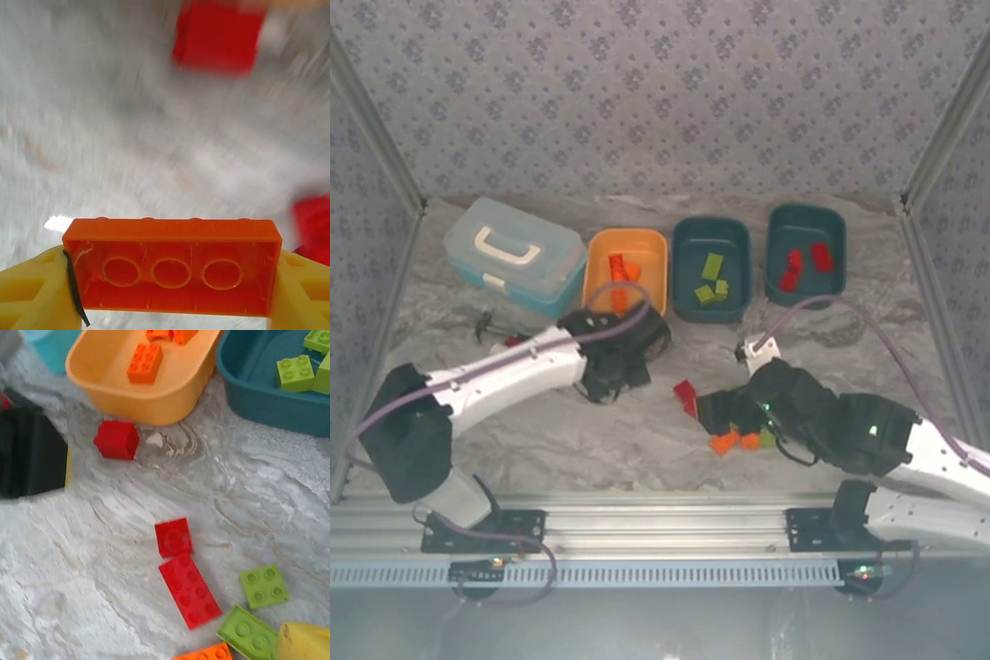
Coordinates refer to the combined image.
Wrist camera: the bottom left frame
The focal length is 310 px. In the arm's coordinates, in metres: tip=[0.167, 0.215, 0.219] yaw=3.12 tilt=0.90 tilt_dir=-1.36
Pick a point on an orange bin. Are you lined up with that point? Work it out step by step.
Orange bin: at (139, 398)
Spot straight below the gripper: (199, 654)
Offset right in the picture ≈ -0.029 m
Offset up in the picture ≈ 0.236 m
Picture right, in the arm's axes = (cos(yaw), sin(yaw)) = (cos(3.12), sin(3.12)) = (-1.000, 0.022)
Picture up, in the arm's axes = (-sin(yaw), cos(yaw)) = (-0.022, -1.000)
Move = offset right · picture right + offset up · picture up = -0.029 · (-1.000, 0.022) + 0.236 · (-0.022, -1.000) = (0.024, -0.237) m
New position = tip + move = (0.167, 0.215) + (0.024, -0.237) = (0.191, -0.022) m
Distance to move = √(0.024² + (-0.237)²) = 0.238 m
Lined up (within 0.02 m)? 0.238 ≥ 0.02, so no
